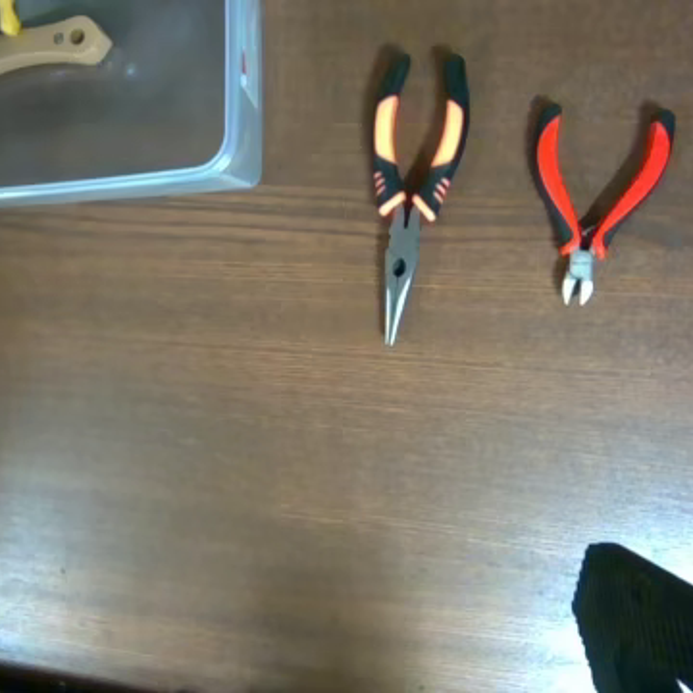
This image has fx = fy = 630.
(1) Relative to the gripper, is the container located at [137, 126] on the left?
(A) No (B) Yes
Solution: B
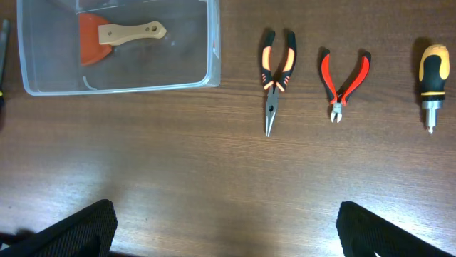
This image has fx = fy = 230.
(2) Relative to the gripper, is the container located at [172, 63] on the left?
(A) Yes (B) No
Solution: A
